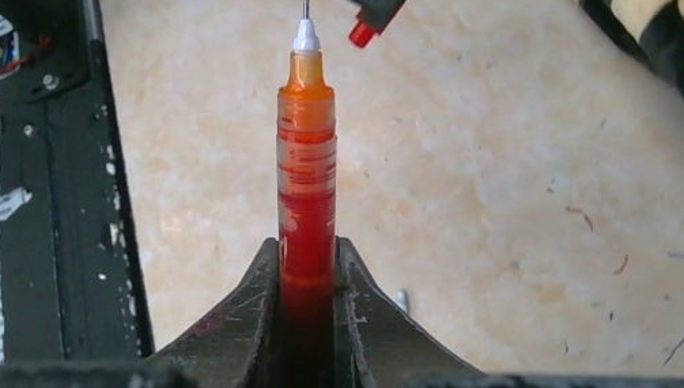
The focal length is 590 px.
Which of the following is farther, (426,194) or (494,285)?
(426,194)

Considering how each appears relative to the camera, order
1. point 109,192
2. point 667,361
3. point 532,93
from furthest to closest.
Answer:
point 109,192, point 532,93, point 667,361

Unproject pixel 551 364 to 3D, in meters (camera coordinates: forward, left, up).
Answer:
(0.370, -0.129, -0.105)

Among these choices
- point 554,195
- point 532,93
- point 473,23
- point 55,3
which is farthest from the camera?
point 55,3

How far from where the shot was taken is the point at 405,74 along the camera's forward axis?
1.520ft

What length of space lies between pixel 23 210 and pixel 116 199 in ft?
0.291

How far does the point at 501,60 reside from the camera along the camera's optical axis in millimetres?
447

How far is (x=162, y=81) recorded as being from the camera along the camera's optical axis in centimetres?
52.3

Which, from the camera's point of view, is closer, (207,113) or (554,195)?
(554,195)

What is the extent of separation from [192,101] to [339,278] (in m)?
0.424

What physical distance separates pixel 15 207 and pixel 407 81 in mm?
354

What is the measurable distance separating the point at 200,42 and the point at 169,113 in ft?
0.239

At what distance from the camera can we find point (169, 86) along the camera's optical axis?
0.519 metres

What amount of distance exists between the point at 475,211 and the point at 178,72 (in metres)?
0.289

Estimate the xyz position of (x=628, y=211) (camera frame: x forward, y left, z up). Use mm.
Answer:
(388, -187, -11)

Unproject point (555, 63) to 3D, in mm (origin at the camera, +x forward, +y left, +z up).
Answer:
(435, -158, 97)

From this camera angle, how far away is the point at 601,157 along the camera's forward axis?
1.323 ft

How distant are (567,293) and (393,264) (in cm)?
11.4

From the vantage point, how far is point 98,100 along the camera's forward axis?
1.745 feet

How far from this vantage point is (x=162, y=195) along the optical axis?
48.2 cm

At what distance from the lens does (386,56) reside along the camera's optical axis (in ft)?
1.553

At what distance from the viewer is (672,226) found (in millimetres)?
378

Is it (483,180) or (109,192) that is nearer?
(483,180)
